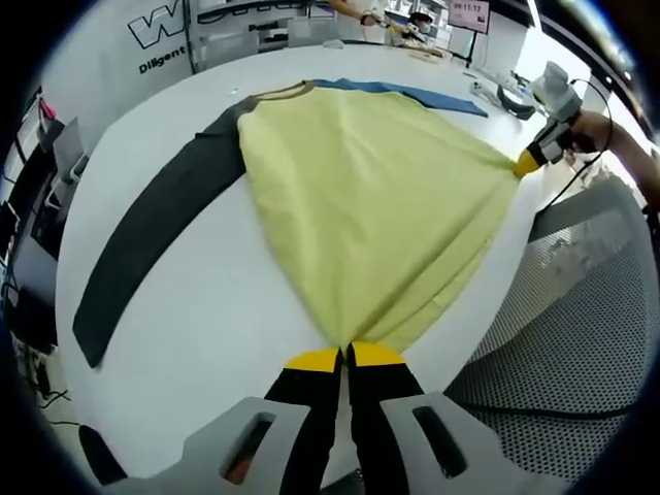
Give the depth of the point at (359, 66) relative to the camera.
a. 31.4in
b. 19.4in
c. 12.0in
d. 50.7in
b
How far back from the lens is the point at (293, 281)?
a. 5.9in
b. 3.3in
a
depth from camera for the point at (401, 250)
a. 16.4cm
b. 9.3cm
a
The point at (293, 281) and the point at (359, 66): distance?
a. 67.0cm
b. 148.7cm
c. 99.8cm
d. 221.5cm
a
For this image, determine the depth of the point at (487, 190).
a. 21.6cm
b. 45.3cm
a
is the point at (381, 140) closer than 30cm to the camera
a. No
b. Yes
b
